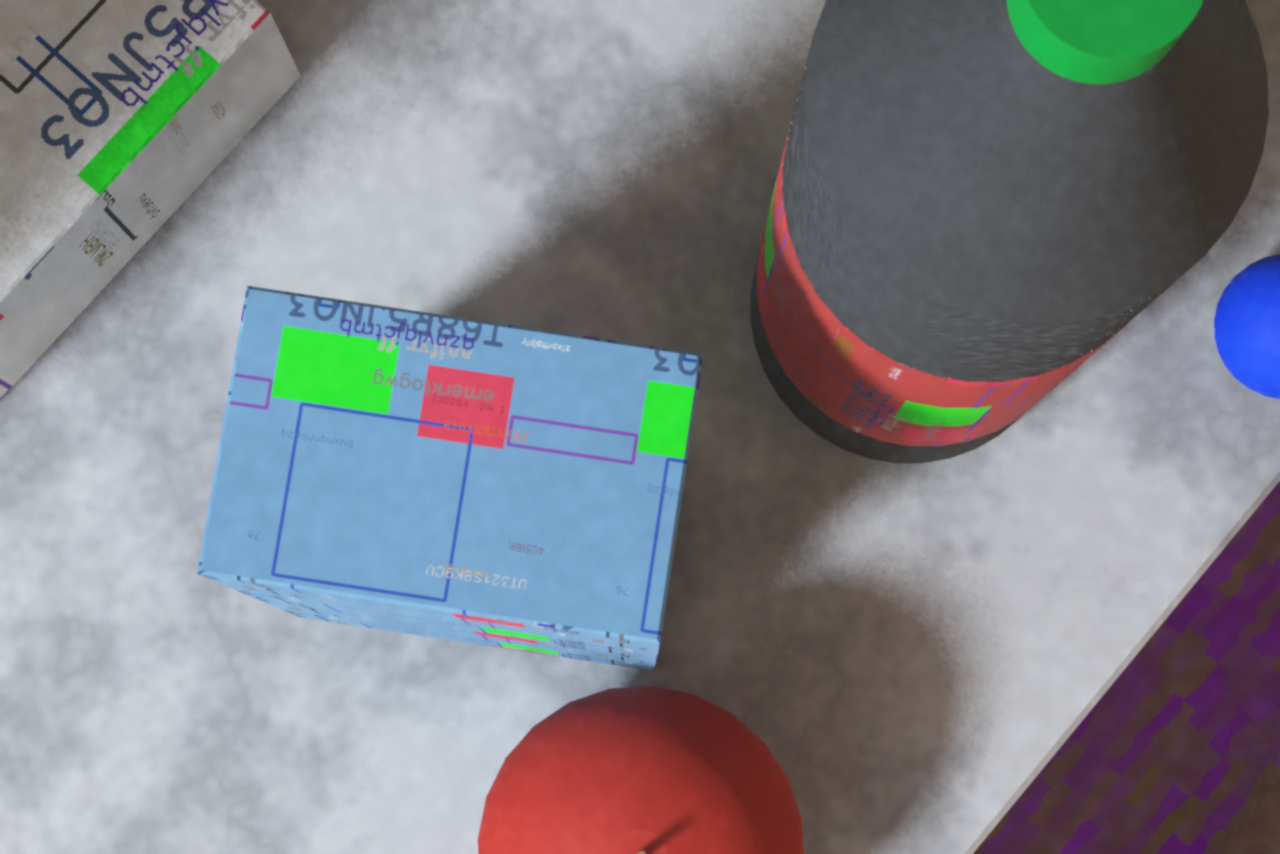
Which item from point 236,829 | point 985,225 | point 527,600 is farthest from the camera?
point 236,829

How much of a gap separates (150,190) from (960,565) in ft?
0.798

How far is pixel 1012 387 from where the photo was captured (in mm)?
570

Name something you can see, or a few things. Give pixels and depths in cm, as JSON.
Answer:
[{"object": "box", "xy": [451, 477], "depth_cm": 54.1}]

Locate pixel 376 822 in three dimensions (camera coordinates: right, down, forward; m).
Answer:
(-0.072, 0.108, 0.698)

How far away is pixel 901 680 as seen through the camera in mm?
703

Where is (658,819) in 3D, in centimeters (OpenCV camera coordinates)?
(0.4, 9.5, 62.2)

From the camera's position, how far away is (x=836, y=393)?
2.083ft

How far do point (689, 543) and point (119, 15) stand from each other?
20.8 centimetres

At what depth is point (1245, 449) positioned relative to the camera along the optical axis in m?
0.712

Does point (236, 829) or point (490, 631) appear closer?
point (490, 631)

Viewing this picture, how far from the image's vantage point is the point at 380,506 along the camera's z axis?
0.540 meters

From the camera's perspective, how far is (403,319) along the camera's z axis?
54.5 cm

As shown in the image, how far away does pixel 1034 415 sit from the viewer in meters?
0.713

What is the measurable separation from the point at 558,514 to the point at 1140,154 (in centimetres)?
15.5

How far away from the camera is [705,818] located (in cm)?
62.4

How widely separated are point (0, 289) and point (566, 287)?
156 millimetres

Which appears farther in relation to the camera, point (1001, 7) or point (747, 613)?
point (747, 613)
